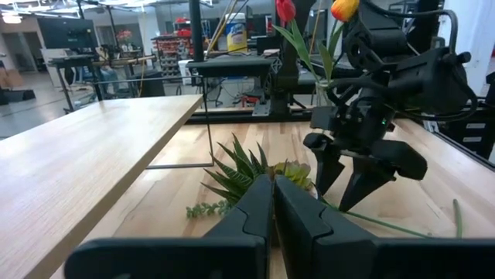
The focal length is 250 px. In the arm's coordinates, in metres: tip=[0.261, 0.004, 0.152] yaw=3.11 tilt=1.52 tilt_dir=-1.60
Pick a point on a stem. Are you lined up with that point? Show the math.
Stem: pixel (458, 215)
Going straight down, the gripper lands at: (274, 253)
Gap right in the image ≈ 0.274 m
Gap up in the image ≈ 0.191 m
Image right, in the arm's axes = (cos(yaw), sin(yaw)) = (cos(3.11), sin(3.11)) = (-1.000, 0.032)
Image up, in the arm's axes = (-sin(yaw), cos(yaw)) = (-0.032, -1.000)
Move = gap right * image right + gap up * image up = 0.274 * (-1.000, 0.032) + 0.191 * (-0.032, -1.000) = (-0.280, -0.182) m
Goal = tip + move = (0.261, 0.004) + (-0.280, -0.182) = (-0.019, -0.178) m
Length of the move = sqrt((-0.280)^2 + (-0.182)^2) = 0.334 m
Lined up (within 0.02 m)? 0.334 >= 0.02, so no
